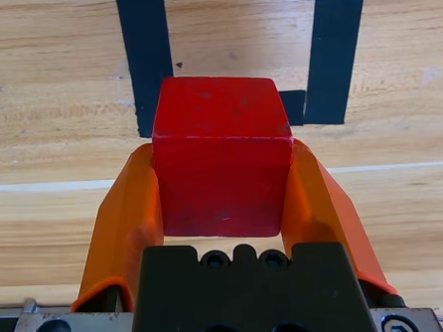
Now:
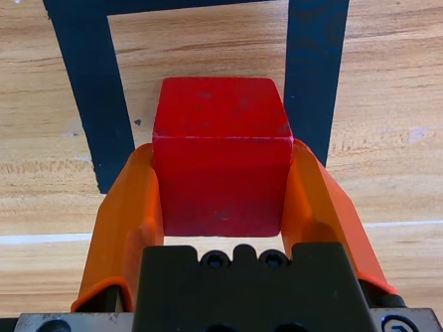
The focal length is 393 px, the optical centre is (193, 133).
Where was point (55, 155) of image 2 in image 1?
[101, 99]
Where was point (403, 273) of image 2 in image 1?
[413, 217]
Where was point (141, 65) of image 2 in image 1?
[186, 8]
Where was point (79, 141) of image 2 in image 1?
[125, 84]
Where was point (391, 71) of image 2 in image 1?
[407, 13]
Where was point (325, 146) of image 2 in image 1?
[346, 87]
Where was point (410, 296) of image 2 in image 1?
[420, 241]
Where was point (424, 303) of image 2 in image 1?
[432, 248]
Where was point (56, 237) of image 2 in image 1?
[94, 183]
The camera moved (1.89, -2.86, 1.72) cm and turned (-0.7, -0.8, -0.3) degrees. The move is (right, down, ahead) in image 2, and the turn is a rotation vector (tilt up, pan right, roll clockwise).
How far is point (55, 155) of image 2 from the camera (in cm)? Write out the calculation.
In image 1: (101, 99)
Lens distortion: small
With the camera's turn undone = (101, 99) rotated by (0.7, 0.8, 0.3) degrees = (107, 94)
Parallax in y = 94 - 155 = -61 px
Pixels from centre = 94 - 133 = -39 px
Depth = (focal length * move down - pixels from centre * move ahead) / parallax = (393 * (-2.86) - (-39) * 1.72) / (-61) = (-1123.98 - (-67.08)) / (-61) = -1056.9 / (-61) = 17.3 cm
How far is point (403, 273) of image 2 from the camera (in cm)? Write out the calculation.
In image 1: (413, 217)
Lens distortion: small
With the camera's turn undone = (413, 217) rotated by (0.7, 0.8, 0.3) degrees = (419, 214)
Parallax in y = 214 - 273 = -59 px
Pixels from centre = 214 - 133 = 81 px
Depth = (focal length * move down - pixels from centre * move ahead) / parallax = (393 * (-2.86) - 81 * 1.72) / (-59) = (-1123.98 - 139.32) / (-59) = -1263.3 / (-59) = 21.4 cm
